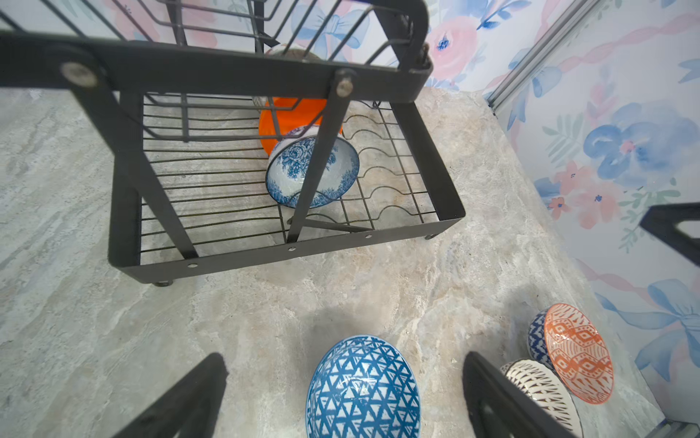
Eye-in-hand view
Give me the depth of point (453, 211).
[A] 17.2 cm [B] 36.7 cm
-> B
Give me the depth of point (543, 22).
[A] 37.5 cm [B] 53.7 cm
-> B
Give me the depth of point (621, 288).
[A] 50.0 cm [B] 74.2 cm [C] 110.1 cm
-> A
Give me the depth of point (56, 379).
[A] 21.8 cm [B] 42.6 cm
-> A
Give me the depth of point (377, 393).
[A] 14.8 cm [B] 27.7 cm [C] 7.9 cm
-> B
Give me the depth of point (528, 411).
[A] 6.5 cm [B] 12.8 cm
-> A
